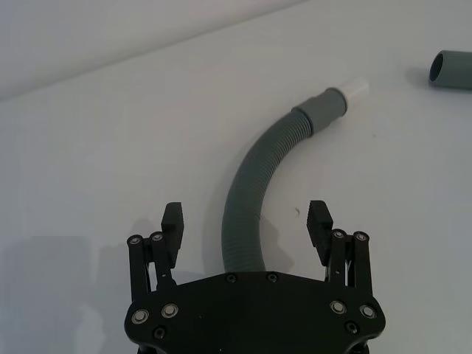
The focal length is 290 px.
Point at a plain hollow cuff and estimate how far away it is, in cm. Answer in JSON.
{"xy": [451, 70], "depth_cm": 23.0}
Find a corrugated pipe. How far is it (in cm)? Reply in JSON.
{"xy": [254, 191], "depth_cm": 17.4}
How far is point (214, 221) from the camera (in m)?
0.19
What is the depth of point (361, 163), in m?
0.20
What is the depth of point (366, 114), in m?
0.23
